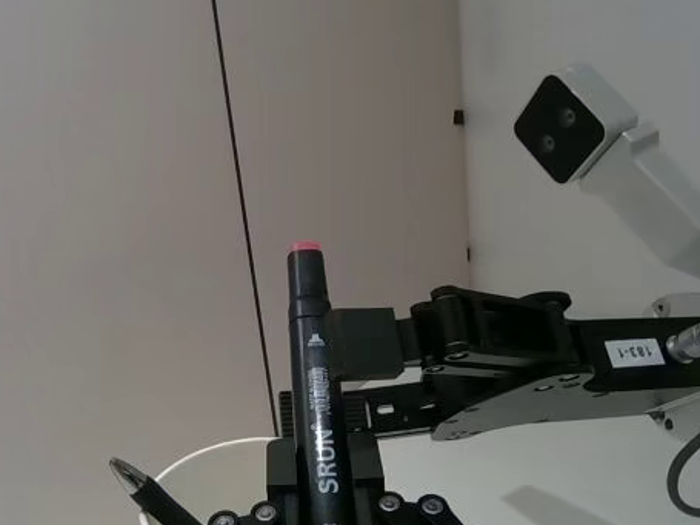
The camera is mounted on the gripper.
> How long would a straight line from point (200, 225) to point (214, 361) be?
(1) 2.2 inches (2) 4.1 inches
2
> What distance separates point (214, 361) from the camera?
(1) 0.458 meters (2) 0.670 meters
1
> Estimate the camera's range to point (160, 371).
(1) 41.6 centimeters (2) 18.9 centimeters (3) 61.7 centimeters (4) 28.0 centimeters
1
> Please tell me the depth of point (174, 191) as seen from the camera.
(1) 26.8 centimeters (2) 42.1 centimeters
2
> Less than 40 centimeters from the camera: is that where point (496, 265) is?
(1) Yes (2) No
2
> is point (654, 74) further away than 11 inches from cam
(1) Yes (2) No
1
